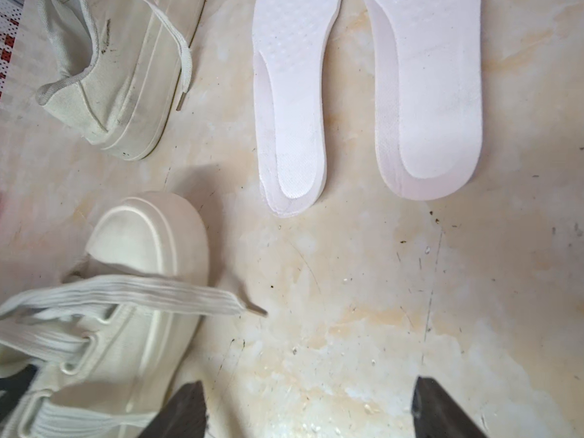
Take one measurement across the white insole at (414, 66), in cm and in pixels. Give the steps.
True size ≈ 6.6 cm
Edges: (376, 66), (480, 66)
Size in pixels = 480 − 376 = 104 px
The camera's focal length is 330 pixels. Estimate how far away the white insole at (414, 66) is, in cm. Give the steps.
Depth = focal length × true size ÷ size in pixels = 330 × 6.6 ÷ 104 = 20.9 cm
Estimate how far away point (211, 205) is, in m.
0.287
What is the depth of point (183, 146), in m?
0.319
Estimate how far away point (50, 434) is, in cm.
18.7
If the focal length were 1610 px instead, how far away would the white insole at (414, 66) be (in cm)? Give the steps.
Depth = focal length × true size ÷ size in pixels = 1610 × 6.6 ÷ 104 = 102.2 cm
